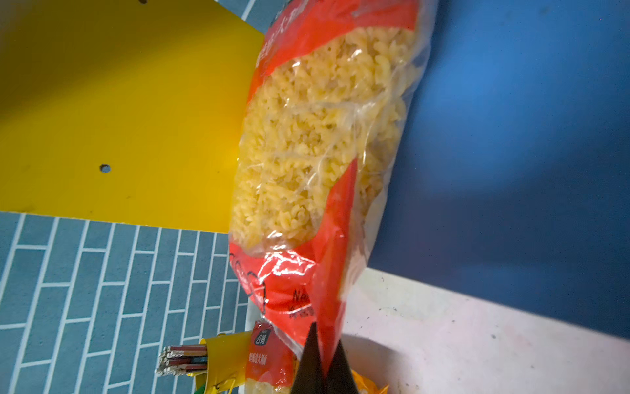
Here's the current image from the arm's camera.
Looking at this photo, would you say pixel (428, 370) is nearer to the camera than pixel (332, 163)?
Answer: no
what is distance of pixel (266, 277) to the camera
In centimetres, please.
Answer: The depth of pixel (266, 277) is 13.1 cm.
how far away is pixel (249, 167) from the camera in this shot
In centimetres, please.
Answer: Pixel (249, 167) has a depth from the camera of 16.2 cm.
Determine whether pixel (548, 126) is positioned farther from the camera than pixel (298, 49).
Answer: no
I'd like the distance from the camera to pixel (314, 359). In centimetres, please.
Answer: In camera coordinates, pixel (314, 359) has a depth of 7.2 cm.
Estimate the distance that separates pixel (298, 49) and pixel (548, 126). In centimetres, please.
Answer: A straight line from pixel (298, 49) to pixel (548, 126) would be 12.0 cm long.
